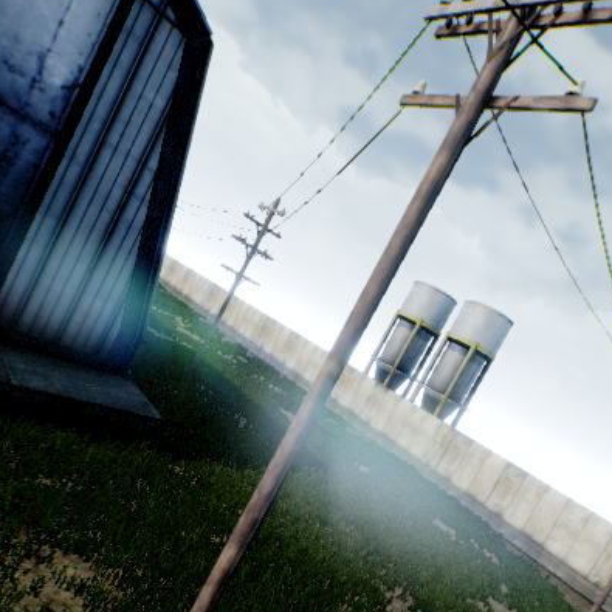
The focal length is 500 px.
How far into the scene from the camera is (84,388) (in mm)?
14874

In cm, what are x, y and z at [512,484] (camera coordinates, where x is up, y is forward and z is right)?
(-987, 2554, 1137)

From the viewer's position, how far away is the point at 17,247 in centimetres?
1504

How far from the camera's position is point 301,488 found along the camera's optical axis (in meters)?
16.8

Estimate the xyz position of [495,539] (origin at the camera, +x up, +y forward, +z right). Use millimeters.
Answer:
(-11611, 22591, 9368)

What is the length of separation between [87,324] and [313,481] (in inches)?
380

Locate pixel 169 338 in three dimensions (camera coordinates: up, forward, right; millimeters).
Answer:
(-2398, 33135, -8867)

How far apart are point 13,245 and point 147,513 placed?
352 inches

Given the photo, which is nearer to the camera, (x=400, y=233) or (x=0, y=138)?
(x=400, y=233)

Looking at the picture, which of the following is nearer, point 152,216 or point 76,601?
point 76,601

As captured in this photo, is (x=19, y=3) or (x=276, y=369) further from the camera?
(x=276, y=369)

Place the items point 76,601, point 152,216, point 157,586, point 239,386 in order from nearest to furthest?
point 76,601
point 157,586
point 152,216
point 239,386

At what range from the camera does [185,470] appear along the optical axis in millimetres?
14094

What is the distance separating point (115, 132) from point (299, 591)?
13.8 m

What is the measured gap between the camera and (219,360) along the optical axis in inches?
1327

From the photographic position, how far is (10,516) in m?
8.62

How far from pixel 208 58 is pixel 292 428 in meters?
14.5

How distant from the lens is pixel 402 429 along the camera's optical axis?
104 feet

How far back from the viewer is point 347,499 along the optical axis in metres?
17.9

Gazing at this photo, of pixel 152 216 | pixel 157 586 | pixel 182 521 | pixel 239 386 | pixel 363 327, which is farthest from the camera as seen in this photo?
pixel 239 386

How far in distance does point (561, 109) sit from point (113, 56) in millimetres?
14111

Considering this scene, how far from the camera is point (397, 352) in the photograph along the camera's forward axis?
42334 millimetres

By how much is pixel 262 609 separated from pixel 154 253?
39.8 feet
